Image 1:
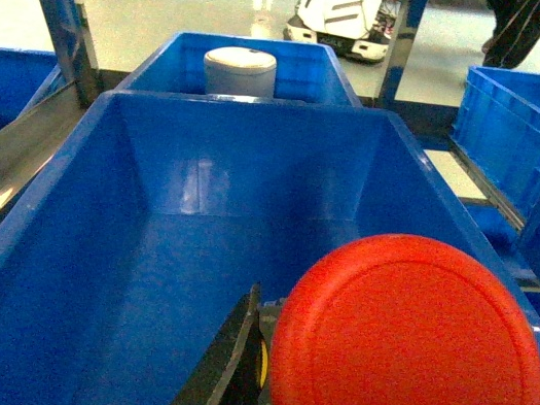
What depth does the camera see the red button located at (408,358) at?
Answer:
Roughly 2.3 in
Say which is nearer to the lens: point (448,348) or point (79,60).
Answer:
Point (448,348)
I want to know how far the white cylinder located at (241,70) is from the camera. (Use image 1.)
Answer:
Roughly 32.1 in
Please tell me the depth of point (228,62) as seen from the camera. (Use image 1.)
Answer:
Roughly 32.4 in
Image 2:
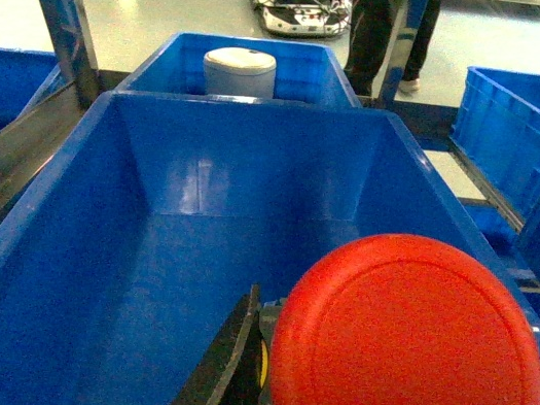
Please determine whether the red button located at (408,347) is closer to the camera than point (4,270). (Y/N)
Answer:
Y
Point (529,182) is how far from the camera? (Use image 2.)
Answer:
Roughly 26.8 in
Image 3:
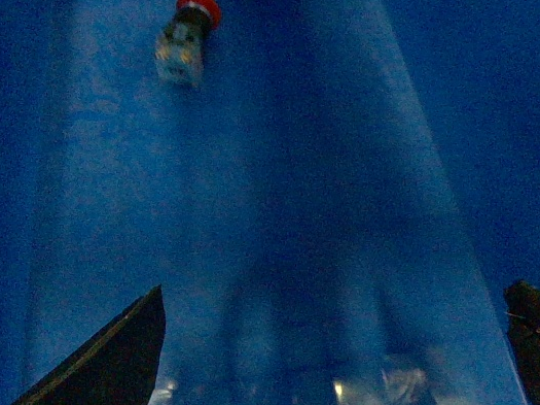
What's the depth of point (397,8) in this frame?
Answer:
Roughly 15.7 in
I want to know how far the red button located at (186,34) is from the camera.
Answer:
Roughly 13.3 in
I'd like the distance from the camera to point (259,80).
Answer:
Roughly 14.6 in
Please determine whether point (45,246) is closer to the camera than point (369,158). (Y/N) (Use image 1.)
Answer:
Y
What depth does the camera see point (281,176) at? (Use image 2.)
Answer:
Roughly 22.3 in
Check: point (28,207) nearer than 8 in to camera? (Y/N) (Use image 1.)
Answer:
N
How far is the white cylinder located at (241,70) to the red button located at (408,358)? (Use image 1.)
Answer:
Roughly 31.8 in
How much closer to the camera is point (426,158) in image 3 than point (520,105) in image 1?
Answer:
14.7 in
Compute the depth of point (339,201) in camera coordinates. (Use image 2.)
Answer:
Roughly 23.1 in
